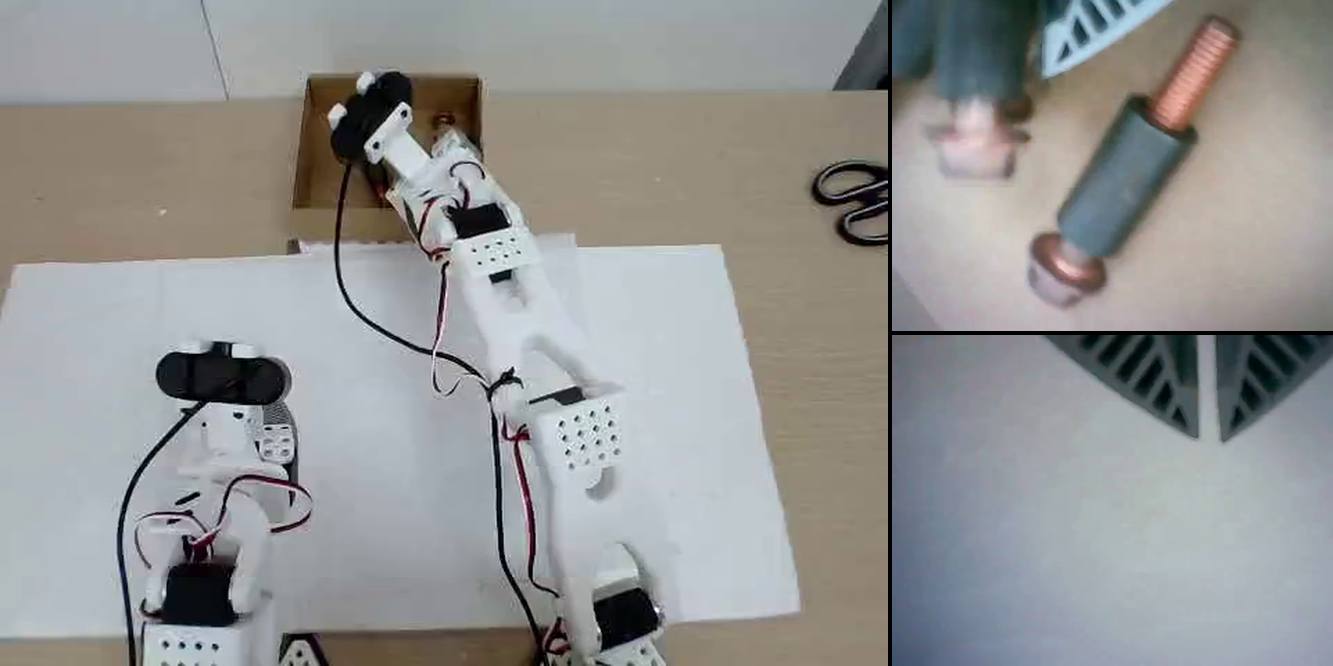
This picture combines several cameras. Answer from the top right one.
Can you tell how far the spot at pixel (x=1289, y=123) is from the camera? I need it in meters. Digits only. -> 0.105
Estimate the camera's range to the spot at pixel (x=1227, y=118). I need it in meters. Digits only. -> 0.111
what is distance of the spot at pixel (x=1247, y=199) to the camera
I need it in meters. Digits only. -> 0.111
